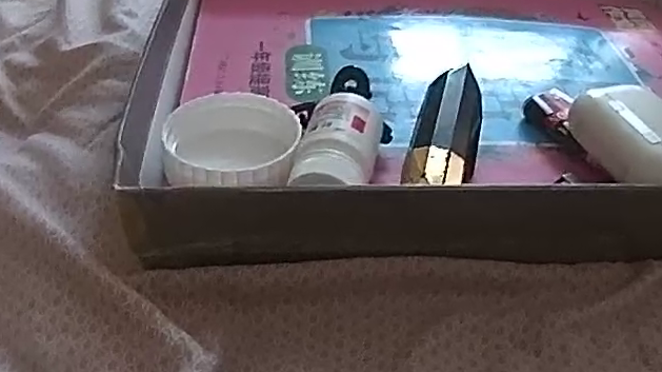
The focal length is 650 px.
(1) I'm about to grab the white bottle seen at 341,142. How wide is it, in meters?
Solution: About 0.025 m across.
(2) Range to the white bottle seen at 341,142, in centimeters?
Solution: Approximately 21.0 cm.
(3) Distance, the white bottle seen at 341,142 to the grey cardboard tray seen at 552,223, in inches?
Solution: Looks like 2.9 in.
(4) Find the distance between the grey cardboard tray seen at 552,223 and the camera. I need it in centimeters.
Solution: 20.7 cm from the camera.
